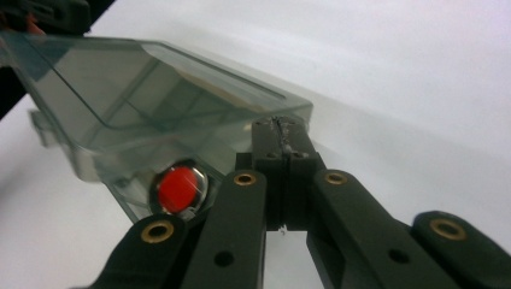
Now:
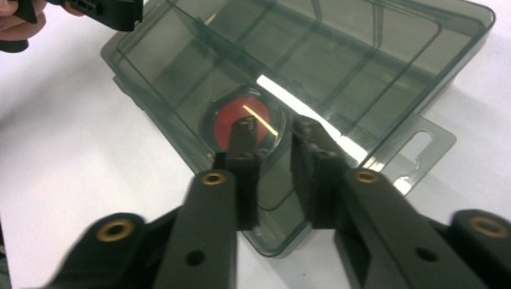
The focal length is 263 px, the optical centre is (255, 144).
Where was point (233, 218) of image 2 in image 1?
on the gripper
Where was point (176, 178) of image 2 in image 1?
hidden
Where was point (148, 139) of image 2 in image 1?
[109, 208]
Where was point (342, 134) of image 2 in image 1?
hidden
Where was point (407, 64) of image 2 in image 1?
hidden
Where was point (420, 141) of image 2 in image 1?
hidden
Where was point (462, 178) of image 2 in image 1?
hidden
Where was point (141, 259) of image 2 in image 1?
on the gripper
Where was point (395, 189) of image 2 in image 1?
on the gripper
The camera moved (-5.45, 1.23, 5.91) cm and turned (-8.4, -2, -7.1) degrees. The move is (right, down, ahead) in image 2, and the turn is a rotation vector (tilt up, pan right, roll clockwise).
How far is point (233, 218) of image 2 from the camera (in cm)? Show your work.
Same point in image 1: it moves with the camera, so can't triangulate
Estimated depth: about 6.0 cm
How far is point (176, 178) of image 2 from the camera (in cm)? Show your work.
Same point in image 1: hidden, so can't triangulate
Estimated depth: about 18.9 cm
